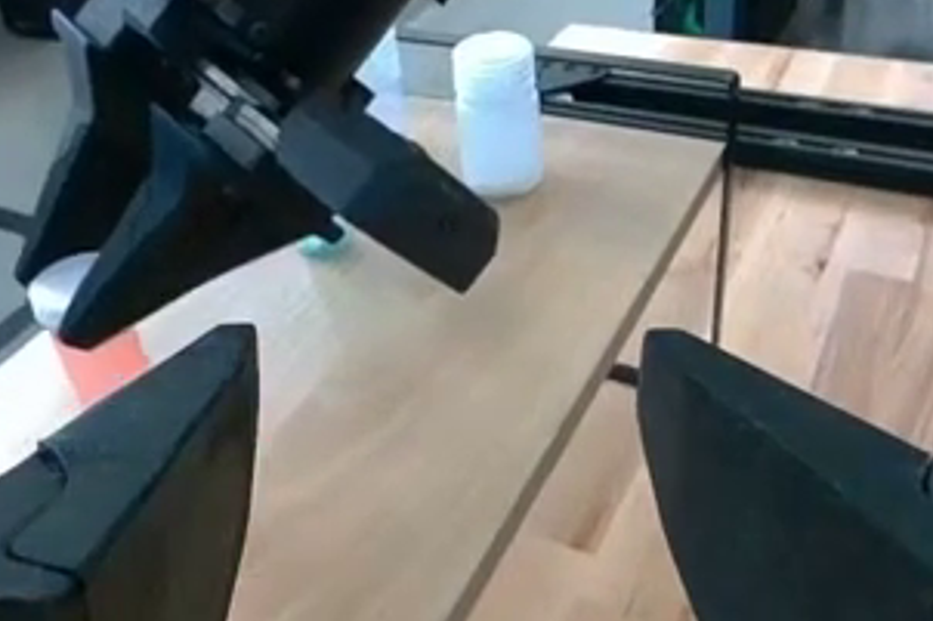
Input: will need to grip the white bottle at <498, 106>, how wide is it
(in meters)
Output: 0.033 m
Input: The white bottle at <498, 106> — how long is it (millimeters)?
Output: 67 mm
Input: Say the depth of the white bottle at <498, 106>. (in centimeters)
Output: 40.6 cm
